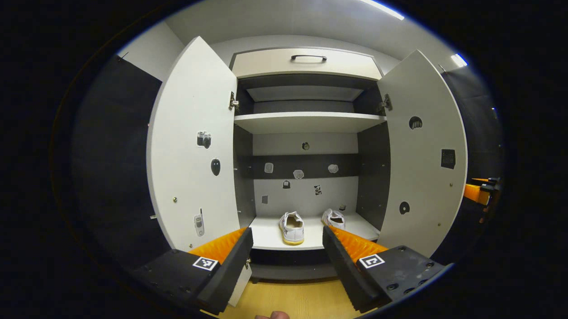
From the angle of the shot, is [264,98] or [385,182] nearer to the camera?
[385,182]

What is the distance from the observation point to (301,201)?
649 millimetres

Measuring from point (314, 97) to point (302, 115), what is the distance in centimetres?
28.2

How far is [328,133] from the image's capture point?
0.648 metres

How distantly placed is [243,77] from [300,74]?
0.185m

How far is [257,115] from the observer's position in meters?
0.408

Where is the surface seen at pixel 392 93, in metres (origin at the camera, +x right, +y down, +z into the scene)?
(0.325, -0.227, 0.300)

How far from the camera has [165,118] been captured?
144mm

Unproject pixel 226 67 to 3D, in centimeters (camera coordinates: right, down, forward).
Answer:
(-16.0, -29.3, 30.1)

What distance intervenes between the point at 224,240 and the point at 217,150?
245 mm

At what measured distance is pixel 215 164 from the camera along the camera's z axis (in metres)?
0.291

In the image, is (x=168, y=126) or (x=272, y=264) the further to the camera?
(x=272, y=264)

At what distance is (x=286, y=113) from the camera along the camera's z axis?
404 millimetres

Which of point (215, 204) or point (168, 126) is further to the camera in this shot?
point (215, 204)

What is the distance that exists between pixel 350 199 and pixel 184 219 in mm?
681

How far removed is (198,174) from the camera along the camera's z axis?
9.07 inches

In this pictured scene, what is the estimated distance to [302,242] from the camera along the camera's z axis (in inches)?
15.75

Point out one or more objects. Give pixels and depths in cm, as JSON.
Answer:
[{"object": "dark handle", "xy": [308, 56], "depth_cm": 36.1}]
